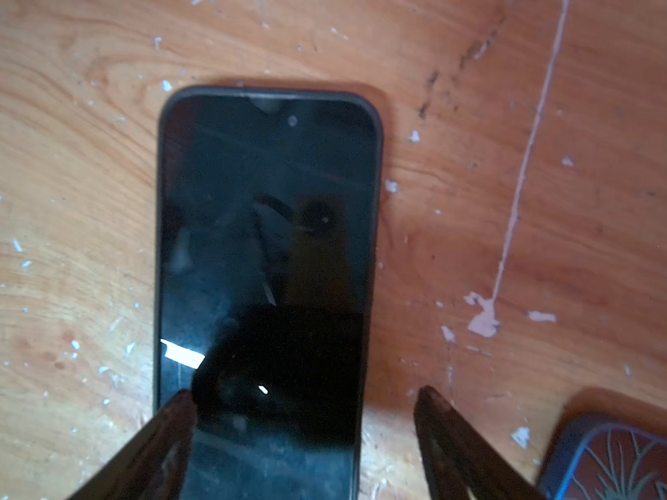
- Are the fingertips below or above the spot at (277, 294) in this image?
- below
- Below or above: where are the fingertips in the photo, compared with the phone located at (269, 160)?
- below
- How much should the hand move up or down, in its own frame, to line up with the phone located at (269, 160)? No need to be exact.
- 7 cm up
